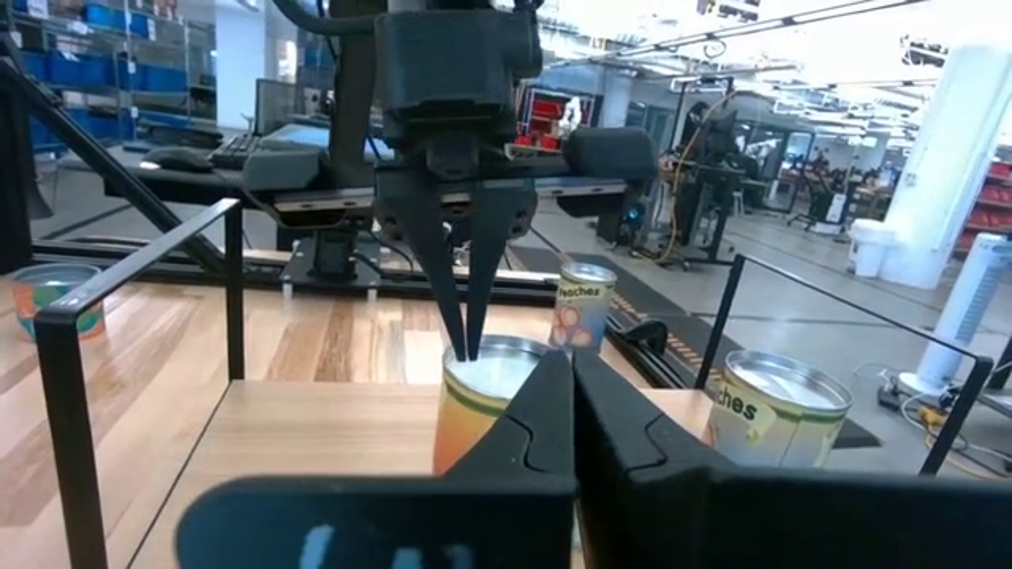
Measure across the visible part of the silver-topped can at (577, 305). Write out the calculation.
Actual span ≈ 6.7 cm
Endpoints: (555, 302), (608, 311)
Apparent span = √((608 − 555)² + (311 − 302)²) = 54 px
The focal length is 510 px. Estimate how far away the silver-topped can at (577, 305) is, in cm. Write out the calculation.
Depth = focal length × actual span / apparent span = 510 × 6.7 / 54 = 63.3 cm
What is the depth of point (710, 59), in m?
4.606
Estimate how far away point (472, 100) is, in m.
0.194
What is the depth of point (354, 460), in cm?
31.4
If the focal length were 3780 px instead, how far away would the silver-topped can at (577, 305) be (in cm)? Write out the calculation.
Depth = focal length × actual span / apparent span = 3780 × 6.7 / 54 = 469.0 cm
